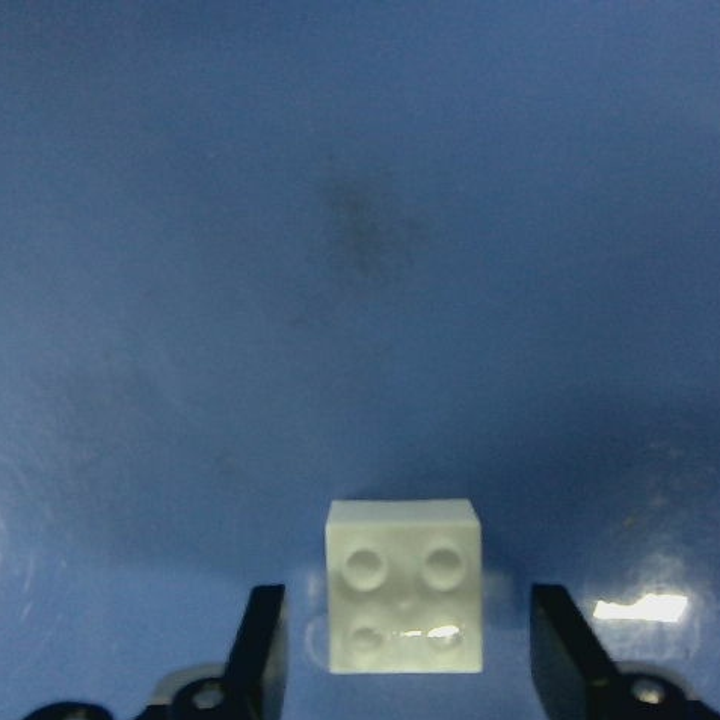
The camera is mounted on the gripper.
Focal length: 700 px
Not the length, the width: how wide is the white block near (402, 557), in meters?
~0.032 meters

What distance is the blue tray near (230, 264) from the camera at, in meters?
~0.166 meters

